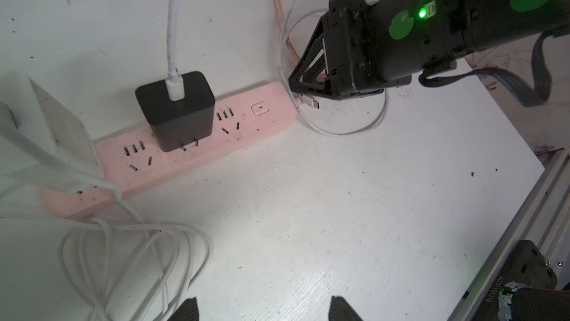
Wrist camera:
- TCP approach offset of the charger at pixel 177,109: 9.2 cm
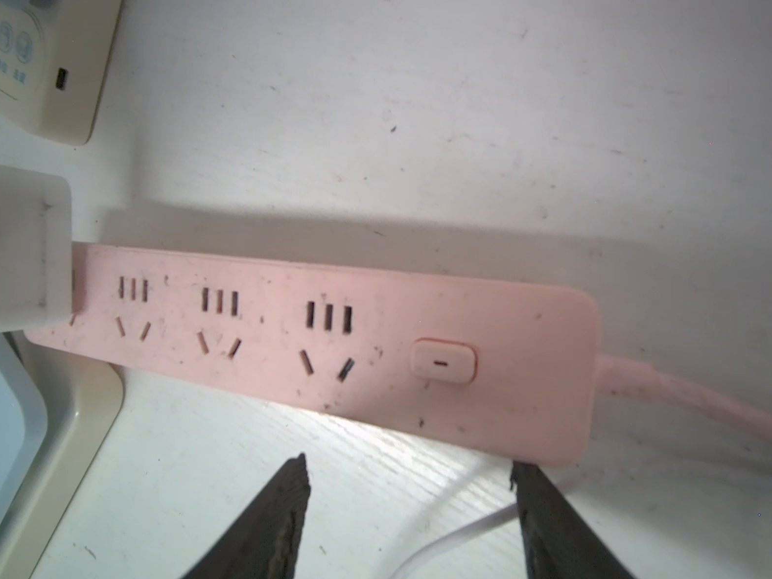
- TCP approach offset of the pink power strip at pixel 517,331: 1.0 cm
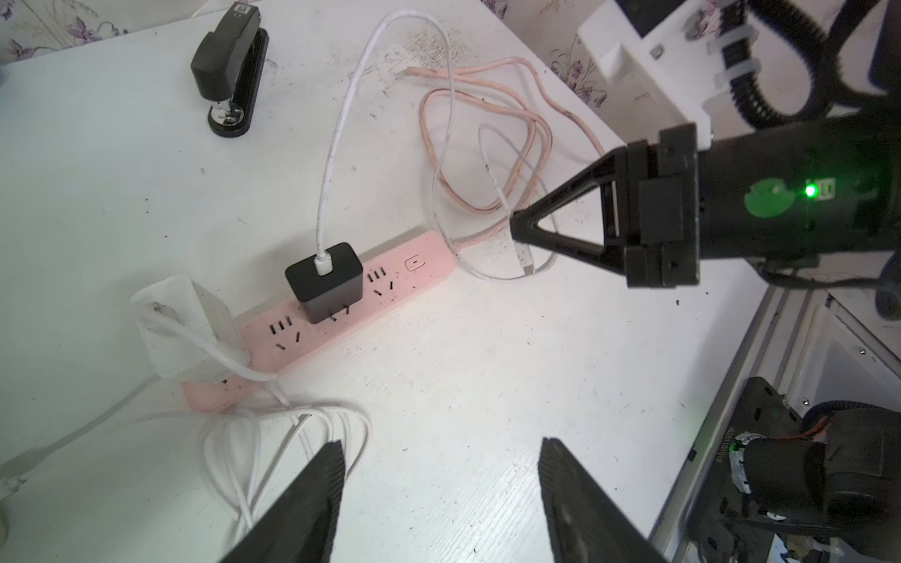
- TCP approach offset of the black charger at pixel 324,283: 13.0 cm
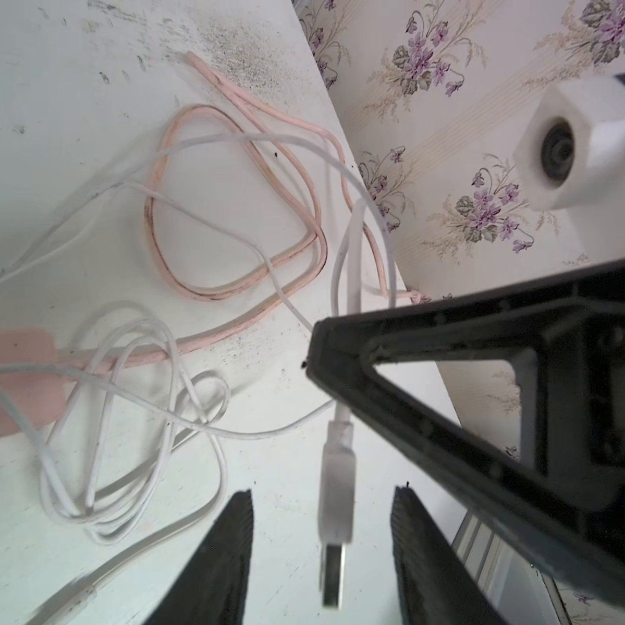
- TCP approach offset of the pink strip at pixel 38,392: 6.7 cm
